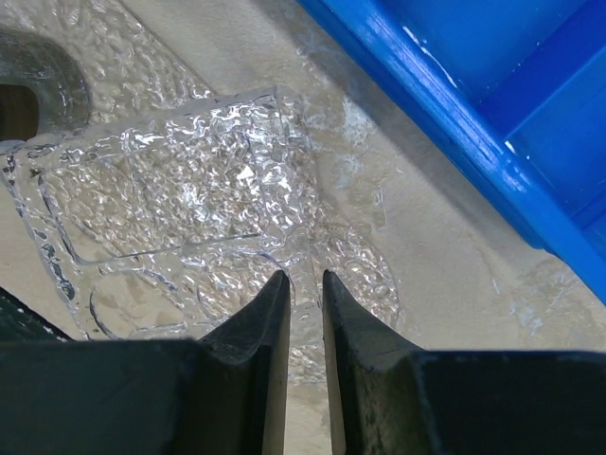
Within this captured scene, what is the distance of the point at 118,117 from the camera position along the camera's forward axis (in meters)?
0.202

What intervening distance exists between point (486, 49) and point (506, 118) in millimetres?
54

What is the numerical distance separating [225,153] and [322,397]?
17.6 centimetres

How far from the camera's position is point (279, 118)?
0.652 feet

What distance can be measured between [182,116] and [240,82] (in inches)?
1.45

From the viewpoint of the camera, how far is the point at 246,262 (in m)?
0.226

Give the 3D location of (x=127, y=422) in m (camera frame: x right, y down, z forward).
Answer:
(-0.015, 0.015, 0.030)

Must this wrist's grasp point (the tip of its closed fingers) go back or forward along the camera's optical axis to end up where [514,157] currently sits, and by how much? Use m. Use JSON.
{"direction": "back", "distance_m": 0.033}

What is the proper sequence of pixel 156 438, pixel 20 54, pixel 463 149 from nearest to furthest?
pixel 156 438
pixel 463 149
pixel 20 54

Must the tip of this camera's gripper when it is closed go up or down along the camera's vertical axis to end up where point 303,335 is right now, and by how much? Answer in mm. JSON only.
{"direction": "down", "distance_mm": 48}

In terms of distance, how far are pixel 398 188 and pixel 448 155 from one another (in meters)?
0.031

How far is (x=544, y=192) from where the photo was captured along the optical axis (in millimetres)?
119

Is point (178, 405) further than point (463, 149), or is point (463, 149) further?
point (463, 149)

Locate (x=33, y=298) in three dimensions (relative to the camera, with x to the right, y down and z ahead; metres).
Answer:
(-0.185, 0.043, 0.246)

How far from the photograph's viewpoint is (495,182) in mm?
120

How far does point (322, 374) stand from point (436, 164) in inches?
6.05

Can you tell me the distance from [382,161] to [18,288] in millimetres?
248

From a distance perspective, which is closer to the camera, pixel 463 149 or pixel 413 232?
pixel 463 149

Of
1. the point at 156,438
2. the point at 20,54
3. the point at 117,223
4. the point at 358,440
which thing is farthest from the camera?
the point at 117,223

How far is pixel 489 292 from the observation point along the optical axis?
22.4 centimetres

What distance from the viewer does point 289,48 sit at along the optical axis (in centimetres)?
18.8

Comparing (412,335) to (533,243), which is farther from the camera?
(412,335)

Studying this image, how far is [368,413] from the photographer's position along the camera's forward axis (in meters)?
0.052

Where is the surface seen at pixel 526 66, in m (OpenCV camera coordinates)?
(0.099, -0.076, 0.168)

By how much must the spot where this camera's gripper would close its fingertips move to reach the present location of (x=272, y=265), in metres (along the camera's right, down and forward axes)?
(-0.022, 0.002, 0.077)

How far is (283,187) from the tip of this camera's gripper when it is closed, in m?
0.076

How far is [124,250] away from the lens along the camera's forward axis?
228mm
